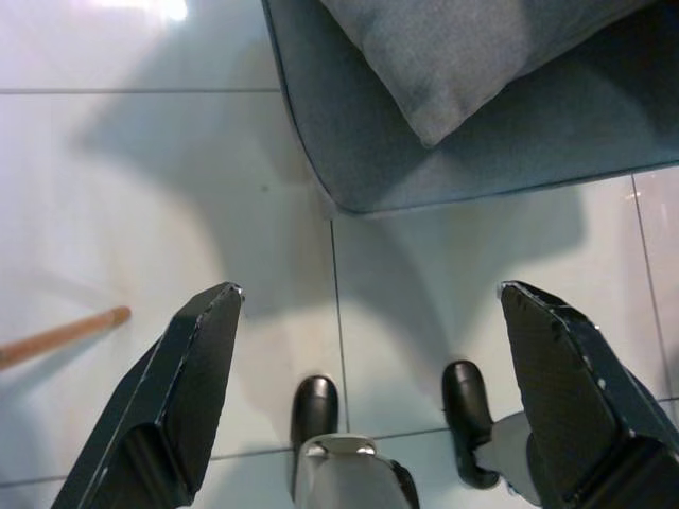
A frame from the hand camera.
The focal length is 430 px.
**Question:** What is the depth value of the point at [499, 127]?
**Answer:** Approximately 32.7 centimeters.

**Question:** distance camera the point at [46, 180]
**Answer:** 62.5 centimeters from the camera.

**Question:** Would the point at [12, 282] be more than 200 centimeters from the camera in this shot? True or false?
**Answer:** false

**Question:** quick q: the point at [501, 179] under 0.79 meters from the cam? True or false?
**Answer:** true

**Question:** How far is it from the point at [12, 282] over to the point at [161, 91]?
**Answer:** That's roughly 35.2 centimeters.

